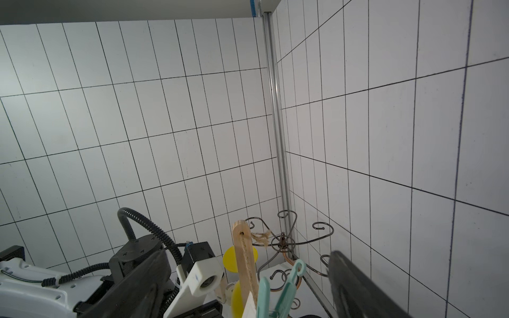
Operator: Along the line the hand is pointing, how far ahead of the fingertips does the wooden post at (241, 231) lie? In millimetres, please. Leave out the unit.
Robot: 127
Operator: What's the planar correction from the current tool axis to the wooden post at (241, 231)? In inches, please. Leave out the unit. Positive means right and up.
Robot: (-0.4, -4.6)
